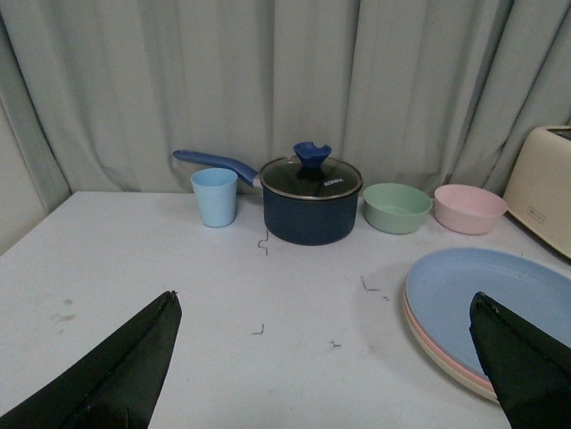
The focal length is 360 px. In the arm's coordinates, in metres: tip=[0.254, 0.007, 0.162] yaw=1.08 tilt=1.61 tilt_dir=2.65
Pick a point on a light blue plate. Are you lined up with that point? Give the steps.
Light blue plate: at (444, 279)
Where the gripper would land if lowered vertically: below the picture
Error right in the picture ~ 0.215 m
Error up in the picture ~ 0.308 m
Picture right, in the arm's axes = (cos(yaw), sin(yaw)) = (cos(1.08), sin(1.08)) = (0.471, 0.882)
Picture up, in the arm's axes = (-sin(yaw), cos(yaw)) = (-0.882, 0.471)
Move = error right * picture right + error up * picture up = 0.215 * (0.471, 0.882) + 0.308 * (-0.882, 0.471) = (-0.170, 0.335) m
Target = tip + move = (0.254, 0.007) + (-0.170, 0.335) = (0.084, 0.342) m
Distance to move = sqrt((-0.170)**2 + 0.335**2) = 0.376 m
Lined up (within 0.02 m)? 0.376 >= 0.02, so no
